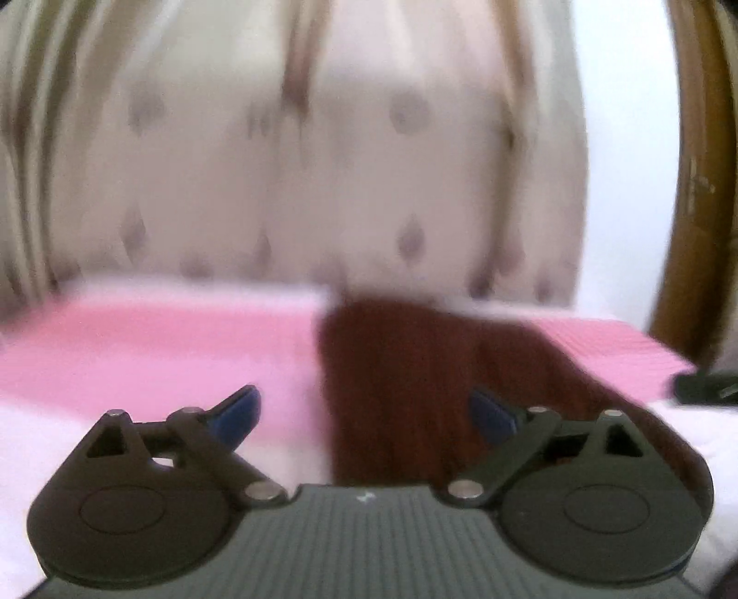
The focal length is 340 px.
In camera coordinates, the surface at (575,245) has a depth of 620 mm.
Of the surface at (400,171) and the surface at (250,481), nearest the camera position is the surface at (250,481).
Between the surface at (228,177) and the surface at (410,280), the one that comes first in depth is the surface at (228,177).
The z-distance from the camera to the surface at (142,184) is 453 mm.
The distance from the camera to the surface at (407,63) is 463 mm.
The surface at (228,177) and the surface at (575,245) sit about 684 mm from each other.
